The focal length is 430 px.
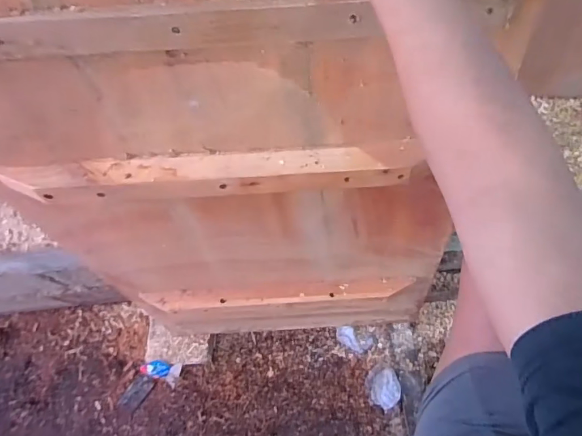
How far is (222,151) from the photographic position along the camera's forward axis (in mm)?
663

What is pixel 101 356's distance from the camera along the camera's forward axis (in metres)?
1.59

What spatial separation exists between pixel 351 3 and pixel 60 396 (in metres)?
1.64

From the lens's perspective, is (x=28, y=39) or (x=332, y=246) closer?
(x=28, y=39)

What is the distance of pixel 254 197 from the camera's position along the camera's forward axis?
754mm

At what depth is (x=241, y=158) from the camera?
650 millimetres

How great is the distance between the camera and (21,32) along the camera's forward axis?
0.48 meters

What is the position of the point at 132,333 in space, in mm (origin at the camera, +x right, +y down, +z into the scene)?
(-549, 405, 1591)

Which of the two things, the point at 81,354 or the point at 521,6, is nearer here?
the point at 521,6

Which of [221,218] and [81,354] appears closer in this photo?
[221,218]

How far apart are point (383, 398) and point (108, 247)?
37.68 inches

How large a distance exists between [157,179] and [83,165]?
4.73 inches

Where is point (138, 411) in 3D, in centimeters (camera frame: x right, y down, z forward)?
(-49.7, 64.4, 150.0)

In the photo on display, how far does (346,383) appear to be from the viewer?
143.2 centimetres

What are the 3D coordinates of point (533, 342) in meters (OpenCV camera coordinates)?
(0.128, 0.066, 0.215)

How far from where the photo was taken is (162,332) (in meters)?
1.52

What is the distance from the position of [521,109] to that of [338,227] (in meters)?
0.62

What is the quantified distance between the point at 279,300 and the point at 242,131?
1.866 ft

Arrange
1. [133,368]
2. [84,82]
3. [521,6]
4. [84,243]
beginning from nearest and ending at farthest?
[521,6]
[84,82]
[84,243]
[133,368]

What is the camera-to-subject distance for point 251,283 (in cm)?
104.5

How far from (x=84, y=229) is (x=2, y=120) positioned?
298 mm

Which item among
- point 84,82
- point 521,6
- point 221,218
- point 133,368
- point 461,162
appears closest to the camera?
point 461,162

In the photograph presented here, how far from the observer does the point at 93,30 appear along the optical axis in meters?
0.47
